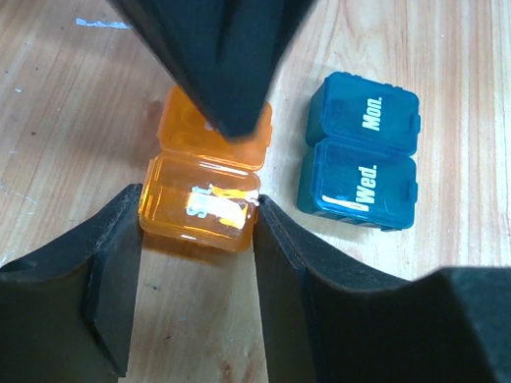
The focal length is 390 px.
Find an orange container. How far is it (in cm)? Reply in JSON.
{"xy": [201, 184], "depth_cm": 13.2}
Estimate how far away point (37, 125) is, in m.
0.156
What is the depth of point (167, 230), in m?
0.100
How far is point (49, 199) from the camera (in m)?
0.148
